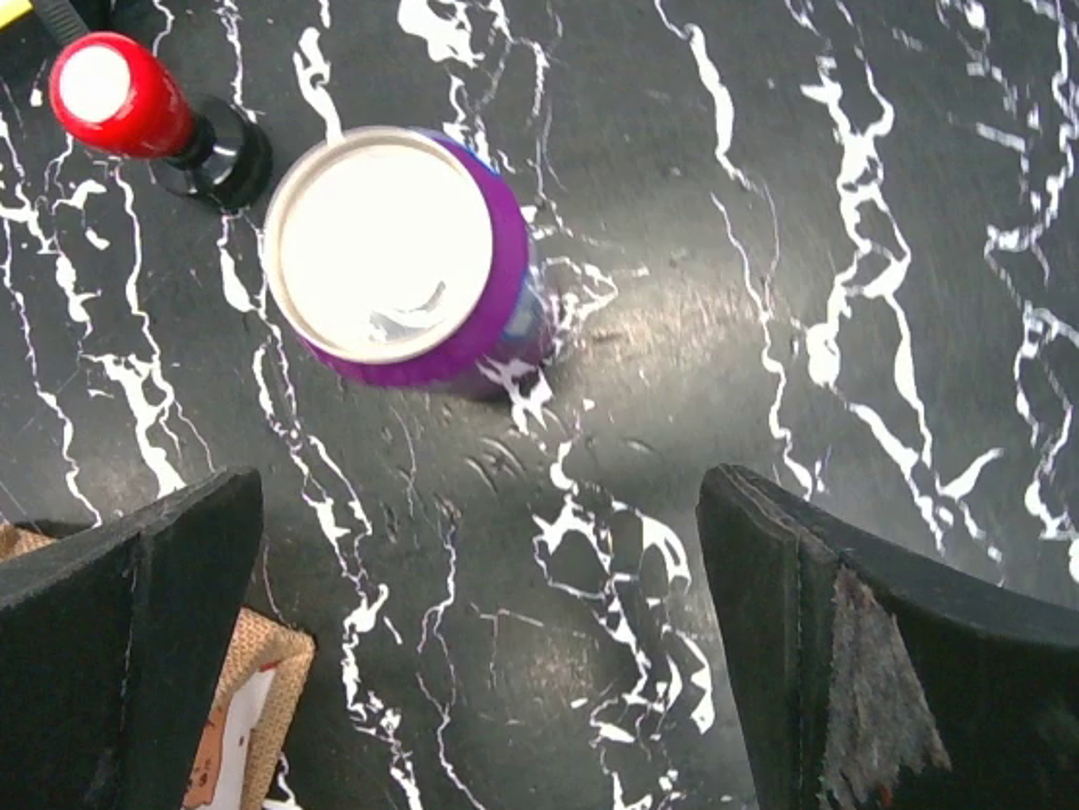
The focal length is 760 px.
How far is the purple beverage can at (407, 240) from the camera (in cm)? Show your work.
Physical size ≈ 5.9 cm
Endpoints: (407, 130), (407, 386)
Size in pixels = 386 - 130 = 256 px
Depth = focal length · physical size / size in pixels = 760 · 5.9 / 256 = 17.5 cm
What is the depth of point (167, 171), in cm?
27.9
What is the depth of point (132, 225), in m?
0.307
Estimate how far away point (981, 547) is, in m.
0.259
